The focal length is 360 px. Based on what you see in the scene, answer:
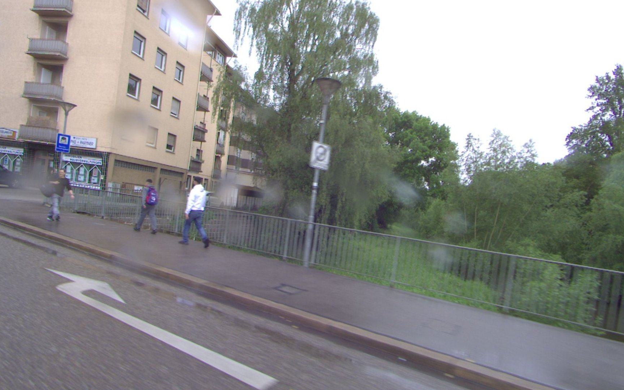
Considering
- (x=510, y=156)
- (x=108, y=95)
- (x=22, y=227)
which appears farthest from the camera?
(x=510, y=156)

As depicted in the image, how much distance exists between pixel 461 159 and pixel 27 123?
37127 mm

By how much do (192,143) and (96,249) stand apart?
106 feet

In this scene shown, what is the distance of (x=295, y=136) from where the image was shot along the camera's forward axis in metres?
22.2

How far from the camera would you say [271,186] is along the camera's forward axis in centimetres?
2709

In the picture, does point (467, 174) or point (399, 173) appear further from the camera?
point (399, 173)

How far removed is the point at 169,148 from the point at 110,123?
688 centimetres

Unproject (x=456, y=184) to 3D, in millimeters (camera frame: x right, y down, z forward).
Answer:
(15371, -1033, 38005)

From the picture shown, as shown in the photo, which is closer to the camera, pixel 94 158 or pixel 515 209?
pixel 94 158

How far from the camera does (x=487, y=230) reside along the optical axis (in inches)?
1352

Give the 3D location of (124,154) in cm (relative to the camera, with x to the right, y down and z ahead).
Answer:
(-1305, -271, 2514)

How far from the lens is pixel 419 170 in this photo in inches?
2430

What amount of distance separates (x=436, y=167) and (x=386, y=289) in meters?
52.6

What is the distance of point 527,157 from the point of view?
107 ft

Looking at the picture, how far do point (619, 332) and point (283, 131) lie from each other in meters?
23.5

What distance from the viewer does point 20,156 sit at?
28.4 metres

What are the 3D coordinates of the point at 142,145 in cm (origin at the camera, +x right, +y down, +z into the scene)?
(-1261, -349, 2689)

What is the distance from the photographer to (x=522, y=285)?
16.5m

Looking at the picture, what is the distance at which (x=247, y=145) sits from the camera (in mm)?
25819

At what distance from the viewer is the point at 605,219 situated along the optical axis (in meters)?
40.2

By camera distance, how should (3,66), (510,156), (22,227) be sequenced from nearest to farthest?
(22,227) → (3,66) → (510,156)

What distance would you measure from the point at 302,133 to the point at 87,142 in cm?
1449

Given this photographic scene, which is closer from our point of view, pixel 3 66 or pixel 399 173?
pixel 3 66
